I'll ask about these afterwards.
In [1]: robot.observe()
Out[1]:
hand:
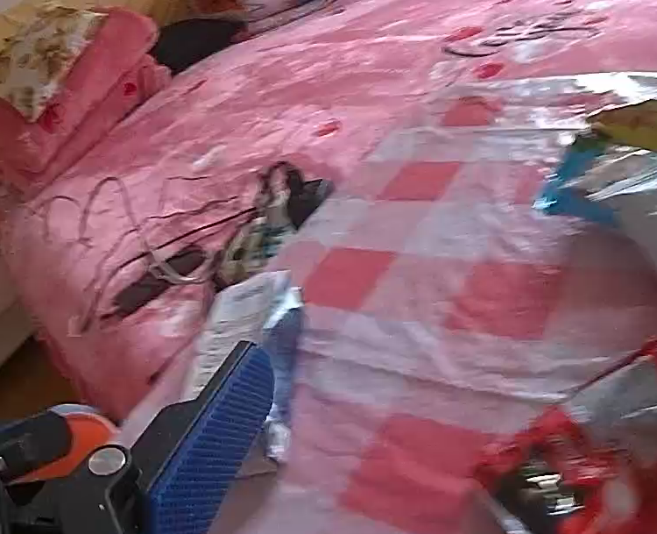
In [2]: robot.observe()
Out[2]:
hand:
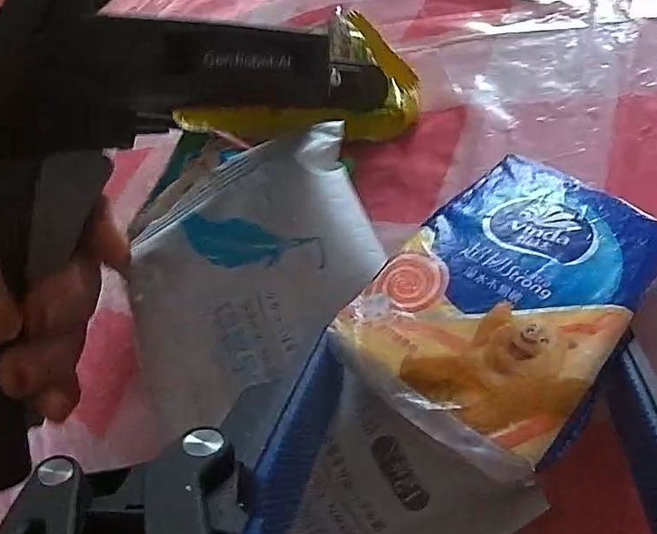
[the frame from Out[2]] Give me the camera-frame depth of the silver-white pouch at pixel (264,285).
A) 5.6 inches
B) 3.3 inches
A
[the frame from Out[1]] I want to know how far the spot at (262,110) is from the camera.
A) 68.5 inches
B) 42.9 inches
B
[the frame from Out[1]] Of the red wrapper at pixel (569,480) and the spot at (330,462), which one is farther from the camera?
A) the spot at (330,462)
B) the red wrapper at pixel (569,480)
A
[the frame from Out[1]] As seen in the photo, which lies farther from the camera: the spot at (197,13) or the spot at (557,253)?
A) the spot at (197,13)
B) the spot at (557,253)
A
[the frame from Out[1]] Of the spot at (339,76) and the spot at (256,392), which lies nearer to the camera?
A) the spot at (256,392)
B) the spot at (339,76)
A
